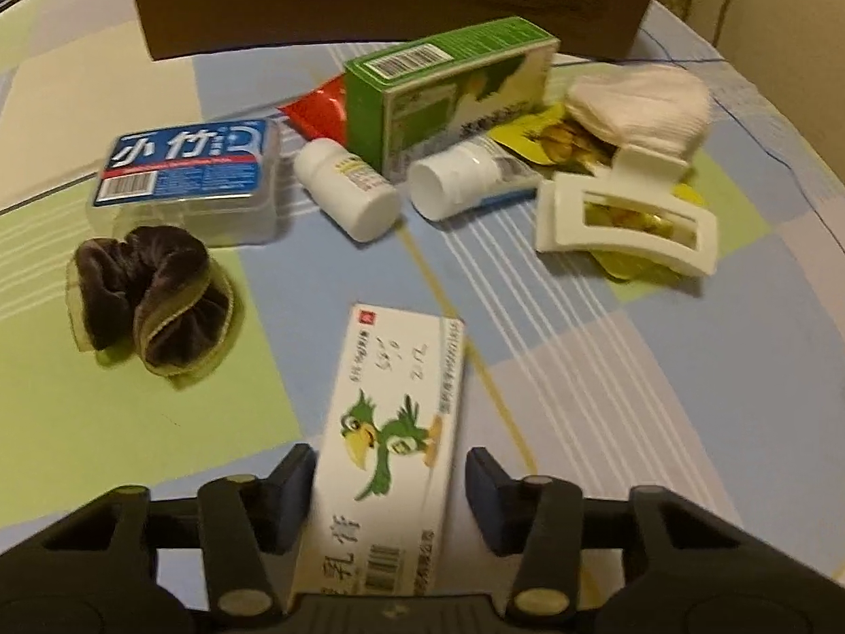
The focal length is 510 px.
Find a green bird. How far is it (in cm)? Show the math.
Position in the image: (401, 435)
Edge pixels: (347, 448), (440, 427)
Span in the image = √((440 − 347)² + (448 − 427)²) = 95 px
Physical span ≈ 2.8 cm
Distance from the camera = focal length × physical span / span in the image = 510 × 2.8 / 95 = 15.0 cm
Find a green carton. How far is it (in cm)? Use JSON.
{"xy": [416, 97], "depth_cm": 19.6}
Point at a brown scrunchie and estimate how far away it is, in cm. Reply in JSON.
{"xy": [155, 288], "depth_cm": 15.8}
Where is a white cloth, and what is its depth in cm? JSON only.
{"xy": [646, 107], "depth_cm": 20.1}
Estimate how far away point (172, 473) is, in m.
0.163
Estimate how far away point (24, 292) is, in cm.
19.1
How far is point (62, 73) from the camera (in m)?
0.265
